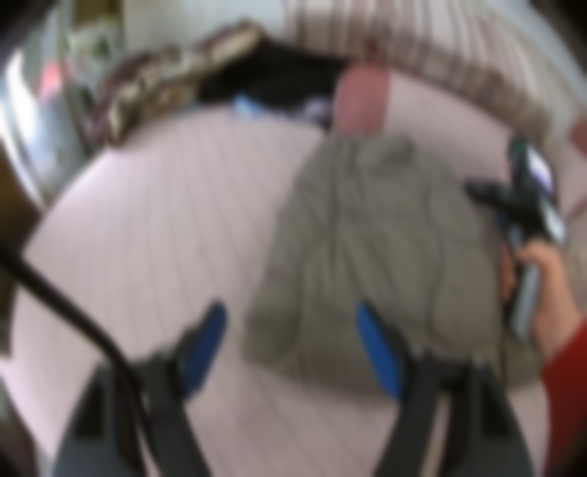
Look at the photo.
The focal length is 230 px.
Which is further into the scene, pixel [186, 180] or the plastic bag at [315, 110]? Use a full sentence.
Between pixel [186, 180] and the plastic bag at [315, 110], the greater distance from the camera belongs to the plastic bag at [315, 110].
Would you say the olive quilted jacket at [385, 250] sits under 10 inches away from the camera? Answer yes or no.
yes
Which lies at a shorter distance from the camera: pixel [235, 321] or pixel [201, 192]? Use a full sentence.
Of pixel [235, 321] and pixel [201, 192], the camera is closer to pixel [235, 321].
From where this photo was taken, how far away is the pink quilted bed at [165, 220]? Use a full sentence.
The depth of the pink quilted bed at [165, 220] is 10.7 inches.
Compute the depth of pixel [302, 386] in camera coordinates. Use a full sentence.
The z-distance from the camera to pixel [302, 386] is 7.0 inches.
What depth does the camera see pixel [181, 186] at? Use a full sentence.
Looking through the camera, pixel [181, 186] is about 12.3 inches away.
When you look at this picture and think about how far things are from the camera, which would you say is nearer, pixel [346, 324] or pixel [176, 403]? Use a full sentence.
Comparing pixel [346, 324] with pixel [176, 403], the nearer to the camera is pixel [176, 403].
